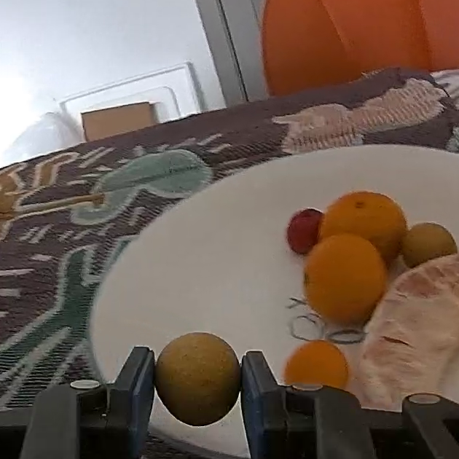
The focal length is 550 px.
> Which is nearer in depth, the red fruit at 305,225 or the small orange fruit at 346,277?
Options: the red fruit | the small orange fruit
the small orange fruit
> Camera distance of the white plate at 216,267?
Options: 14cm | 106cm | 27cm | 54cm
27cm
> Is the small orange fruit at 346,277 more than 6.2cm wide, edge to edge?
Options: Yes | No
No
> I'm trying to tell which is farther from the camera, the round yellow-brown fruit at 196,369 or the tiny orange at 318,363.
Options: the tiny orange | the round yellow-brown fruit
the tiny orange
